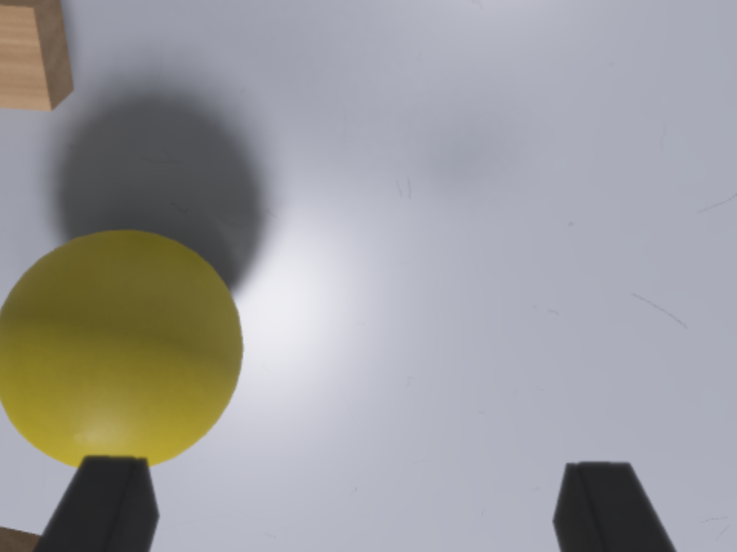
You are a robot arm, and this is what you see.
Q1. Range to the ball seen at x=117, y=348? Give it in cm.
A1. 16.8 cm

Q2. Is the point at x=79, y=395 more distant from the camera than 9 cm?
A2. Yes

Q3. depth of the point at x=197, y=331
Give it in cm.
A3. 18.0 cm

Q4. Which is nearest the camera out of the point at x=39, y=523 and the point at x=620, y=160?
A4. The point at x=620, y=160

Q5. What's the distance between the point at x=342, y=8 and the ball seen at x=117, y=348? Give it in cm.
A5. 10.1 cm

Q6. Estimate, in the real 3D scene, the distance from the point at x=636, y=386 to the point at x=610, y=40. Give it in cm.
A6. 12.1 cm

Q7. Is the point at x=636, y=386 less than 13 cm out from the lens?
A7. No

